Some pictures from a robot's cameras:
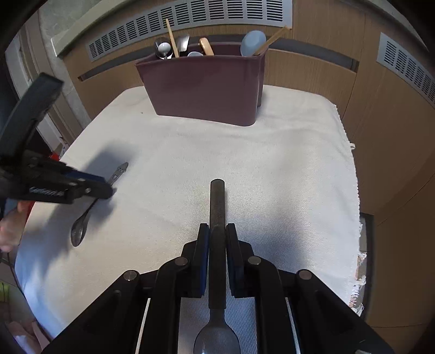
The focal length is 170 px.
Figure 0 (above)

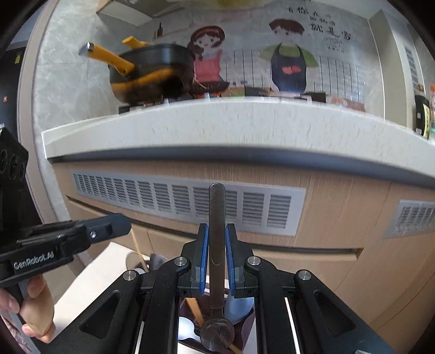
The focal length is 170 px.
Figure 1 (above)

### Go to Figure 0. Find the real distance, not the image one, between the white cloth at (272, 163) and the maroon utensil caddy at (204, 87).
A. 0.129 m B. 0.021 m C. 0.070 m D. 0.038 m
A

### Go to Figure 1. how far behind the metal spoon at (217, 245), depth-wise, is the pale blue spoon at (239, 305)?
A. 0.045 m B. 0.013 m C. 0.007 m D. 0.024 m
A

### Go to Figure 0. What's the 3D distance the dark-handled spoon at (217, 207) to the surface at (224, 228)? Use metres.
0.021 m.

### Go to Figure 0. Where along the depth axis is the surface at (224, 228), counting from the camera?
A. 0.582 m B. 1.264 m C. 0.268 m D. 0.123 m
D

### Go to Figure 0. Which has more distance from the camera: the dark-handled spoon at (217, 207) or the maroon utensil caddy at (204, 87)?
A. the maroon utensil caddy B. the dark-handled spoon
A

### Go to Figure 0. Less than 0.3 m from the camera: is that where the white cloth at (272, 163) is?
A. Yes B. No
A

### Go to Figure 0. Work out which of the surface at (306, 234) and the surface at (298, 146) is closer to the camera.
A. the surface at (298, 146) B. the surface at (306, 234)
B

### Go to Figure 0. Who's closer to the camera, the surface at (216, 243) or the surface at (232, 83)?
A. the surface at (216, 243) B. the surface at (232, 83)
A

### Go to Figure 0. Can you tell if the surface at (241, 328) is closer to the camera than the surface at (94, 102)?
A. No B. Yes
B

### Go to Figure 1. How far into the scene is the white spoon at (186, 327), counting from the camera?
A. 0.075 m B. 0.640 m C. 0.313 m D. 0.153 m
D

